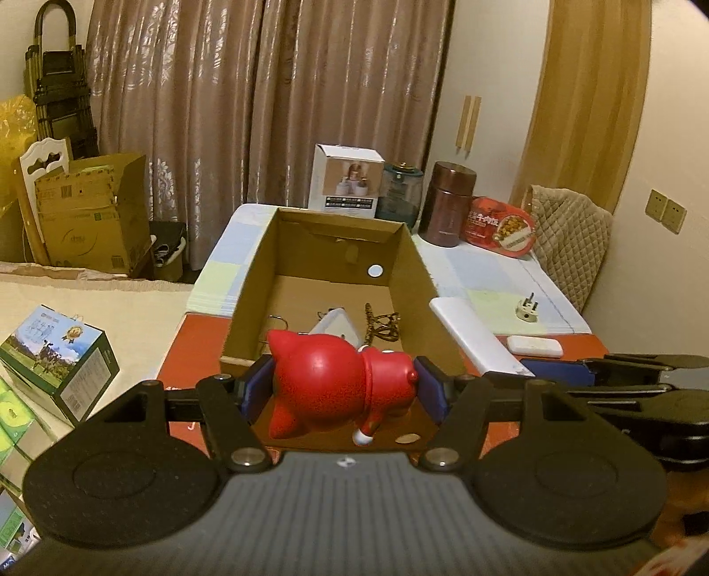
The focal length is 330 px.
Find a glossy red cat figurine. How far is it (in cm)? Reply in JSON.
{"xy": [328, 384], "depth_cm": 12.3}
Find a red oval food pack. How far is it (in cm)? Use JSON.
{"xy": [498, 227], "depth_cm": 79.8}
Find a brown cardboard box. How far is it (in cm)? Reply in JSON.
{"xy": [311, 262], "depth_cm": 57.4}
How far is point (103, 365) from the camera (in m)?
0.570
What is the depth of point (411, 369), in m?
0.135
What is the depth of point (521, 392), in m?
0.090
